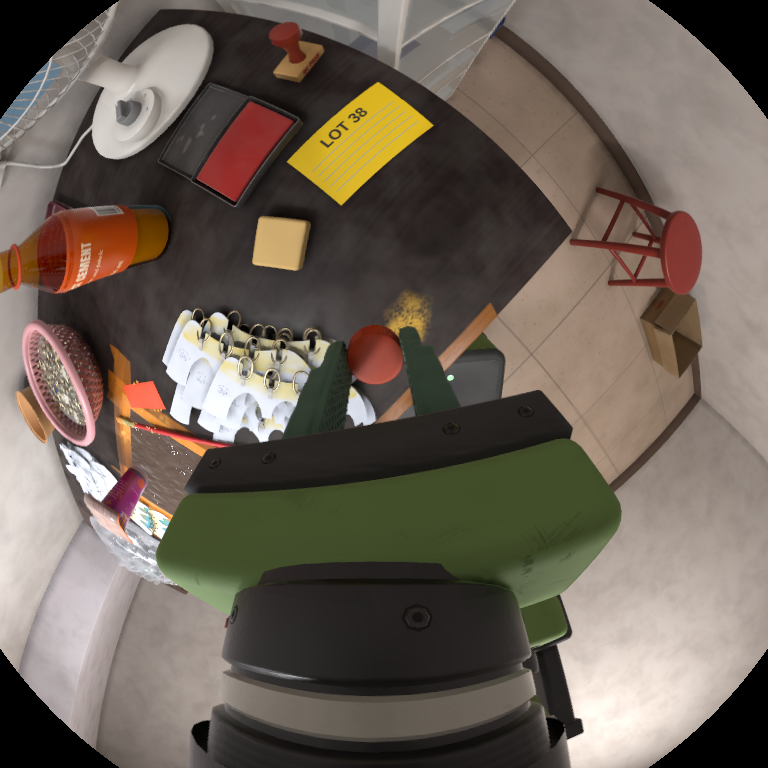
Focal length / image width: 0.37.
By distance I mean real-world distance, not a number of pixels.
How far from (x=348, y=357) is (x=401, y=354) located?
0.033m

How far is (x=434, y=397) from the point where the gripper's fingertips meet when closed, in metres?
0.091

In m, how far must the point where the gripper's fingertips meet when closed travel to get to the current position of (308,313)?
0.138

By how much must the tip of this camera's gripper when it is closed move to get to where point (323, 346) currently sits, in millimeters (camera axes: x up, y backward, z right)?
(19, -113, -59)

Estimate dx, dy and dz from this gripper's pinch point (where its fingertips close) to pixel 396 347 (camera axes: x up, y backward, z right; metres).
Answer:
(0.000, 0.015, 0.014)

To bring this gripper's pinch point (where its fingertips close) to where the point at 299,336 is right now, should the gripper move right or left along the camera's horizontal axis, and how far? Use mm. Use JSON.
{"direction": "left", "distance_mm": 88}

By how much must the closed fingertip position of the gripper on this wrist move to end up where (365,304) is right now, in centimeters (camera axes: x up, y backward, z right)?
(6.1, -10.1, -1.3)

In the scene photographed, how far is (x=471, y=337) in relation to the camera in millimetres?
305

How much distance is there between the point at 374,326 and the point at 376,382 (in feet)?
0.118

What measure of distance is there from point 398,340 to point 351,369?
0.113 feet

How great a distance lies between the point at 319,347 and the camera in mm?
297

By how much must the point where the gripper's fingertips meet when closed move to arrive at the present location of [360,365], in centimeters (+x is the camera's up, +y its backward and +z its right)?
(-1.0, 1.0, -0.9)

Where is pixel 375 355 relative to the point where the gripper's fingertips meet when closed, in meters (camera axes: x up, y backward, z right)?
(-0.005, 0.013, 0.001)

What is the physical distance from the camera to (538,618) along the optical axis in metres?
0.286

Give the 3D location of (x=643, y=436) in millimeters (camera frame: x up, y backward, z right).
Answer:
(-402, -1474, 1986)

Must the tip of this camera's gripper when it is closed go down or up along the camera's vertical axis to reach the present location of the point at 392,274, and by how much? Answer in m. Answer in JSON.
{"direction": "up", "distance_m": 0.089}

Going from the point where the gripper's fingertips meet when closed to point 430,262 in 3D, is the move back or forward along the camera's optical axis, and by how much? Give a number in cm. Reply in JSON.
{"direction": "forward", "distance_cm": 8.0}

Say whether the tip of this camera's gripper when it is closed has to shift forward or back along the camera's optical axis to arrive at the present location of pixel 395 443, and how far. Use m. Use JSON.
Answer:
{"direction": "back", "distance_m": 0.116}

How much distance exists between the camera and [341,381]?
5.83 inches

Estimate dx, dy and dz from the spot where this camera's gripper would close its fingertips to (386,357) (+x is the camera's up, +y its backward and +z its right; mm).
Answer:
(-6, 12, 7)
